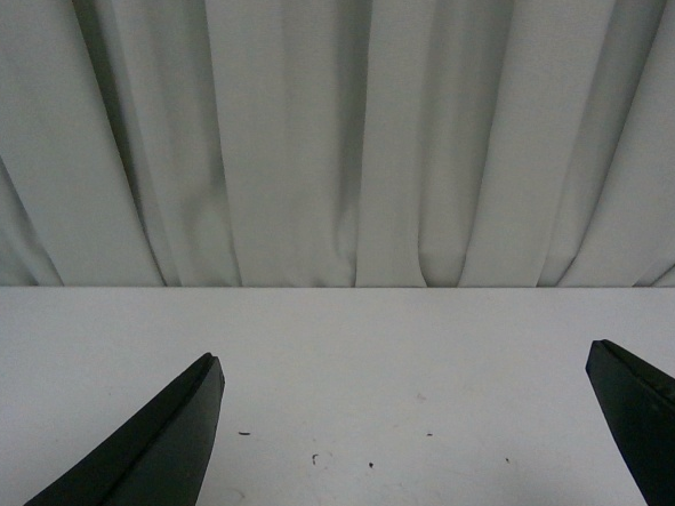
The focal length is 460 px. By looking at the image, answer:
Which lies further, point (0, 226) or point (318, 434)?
point (0, 226)

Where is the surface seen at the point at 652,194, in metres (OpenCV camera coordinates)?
(0.335, -0.062, 0.471)

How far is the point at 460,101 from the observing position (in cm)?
44.1

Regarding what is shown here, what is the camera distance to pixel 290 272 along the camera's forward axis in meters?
0.560

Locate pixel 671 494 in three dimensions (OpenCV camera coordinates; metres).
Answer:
(0.056, 0.040, 0.074)

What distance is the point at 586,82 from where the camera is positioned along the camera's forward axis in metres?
0.400

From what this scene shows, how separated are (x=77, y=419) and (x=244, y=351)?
0.161 m

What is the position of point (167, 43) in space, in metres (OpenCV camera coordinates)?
(-0.157, -0.193, 0.421)

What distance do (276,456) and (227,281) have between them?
26.3 cm

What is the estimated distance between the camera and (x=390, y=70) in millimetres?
393

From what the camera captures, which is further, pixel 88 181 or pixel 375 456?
pixel 88 181

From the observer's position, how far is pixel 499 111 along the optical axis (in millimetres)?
420

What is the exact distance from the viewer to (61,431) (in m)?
0.402

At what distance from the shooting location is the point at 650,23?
403mm

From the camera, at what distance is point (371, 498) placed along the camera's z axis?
13.31 inches

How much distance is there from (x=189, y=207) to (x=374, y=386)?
283mm

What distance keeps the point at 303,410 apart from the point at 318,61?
31.8 cm

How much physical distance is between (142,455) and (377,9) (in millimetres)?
379

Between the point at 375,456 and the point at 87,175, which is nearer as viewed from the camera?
the point at 375,456

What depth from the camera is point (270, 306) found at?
0.549 meters

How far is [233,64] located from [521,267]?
387 millimetres
